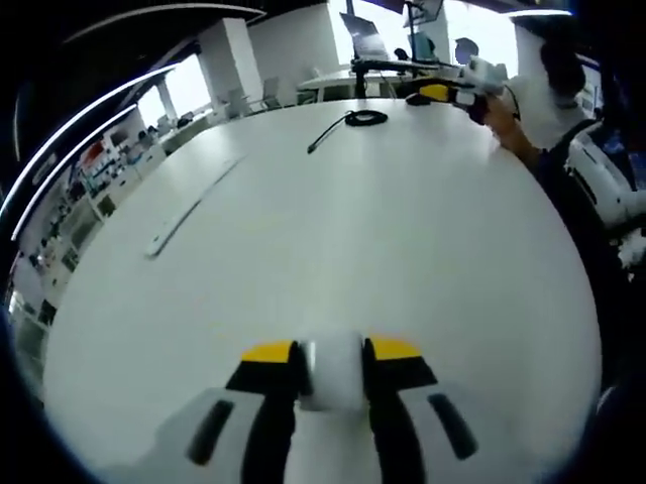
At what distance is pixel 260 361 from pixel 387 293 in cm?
10.5

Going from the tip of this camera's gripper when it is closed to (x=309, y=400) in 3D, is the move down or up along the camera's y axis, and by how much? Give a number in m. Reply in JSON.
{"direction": "down", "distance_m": 0.022}

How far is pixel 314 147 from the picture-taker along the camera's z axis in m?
0.359

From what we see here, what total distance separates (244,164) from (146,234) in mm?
236

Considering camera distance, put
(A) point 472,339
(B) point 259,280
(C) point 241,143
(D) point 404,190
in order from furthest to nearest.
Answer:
(C) point 241,143
(D) point 404,190
(B) point 259,280
(A) point 472,339

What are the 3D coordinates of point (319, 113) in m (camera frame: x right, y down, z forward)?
(-0.022, -0.390, 0.564)

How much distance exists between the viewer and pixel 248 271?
0.629 ft

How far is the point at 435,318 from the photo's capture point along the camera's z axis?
13.2 centimetres

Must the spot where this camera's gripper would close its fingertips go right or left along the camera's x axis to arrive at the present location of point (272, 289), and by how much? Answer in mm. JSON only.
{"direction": "left", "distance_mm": 44}

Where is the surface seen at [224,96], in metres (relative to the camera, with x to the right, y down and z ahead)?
(-2.143, -3.049, 3.313)

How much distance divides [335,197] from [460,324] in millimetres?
187

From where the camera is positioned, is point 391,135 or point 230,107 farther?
point 230,107

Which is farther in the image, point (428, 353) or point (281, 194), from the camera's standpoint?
point (281, 194)

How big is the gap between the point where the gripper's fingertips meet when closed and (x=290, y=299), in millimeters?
49

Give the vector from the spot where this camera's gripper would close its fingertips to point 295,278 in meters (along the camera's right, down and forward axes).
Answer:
(-0.024, -0.019, 0.054)

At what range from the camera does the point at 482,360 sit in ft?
0.326

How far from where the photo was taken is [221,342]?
0.145 m

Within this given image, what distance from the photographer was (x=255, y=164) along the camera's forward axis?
1.192 ft

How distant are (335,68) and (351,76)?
2.637 meters

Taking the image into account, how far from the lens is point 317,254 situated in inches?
7.55

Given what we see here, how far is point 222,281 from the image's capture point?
188 mm

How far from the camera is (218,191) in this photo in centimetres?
32.4

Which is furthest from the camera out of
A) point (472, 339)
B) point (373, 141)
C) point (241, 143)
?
point (241, 143)

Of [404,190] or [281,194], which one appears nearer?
[404,190]

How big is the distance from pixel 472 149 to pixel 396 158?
6.43 inches

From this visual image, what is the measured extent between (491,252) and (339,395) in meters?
0.177

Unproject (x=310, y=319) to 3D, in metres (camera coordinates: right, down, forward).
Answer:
(-0.012, 0.058, 0.151)
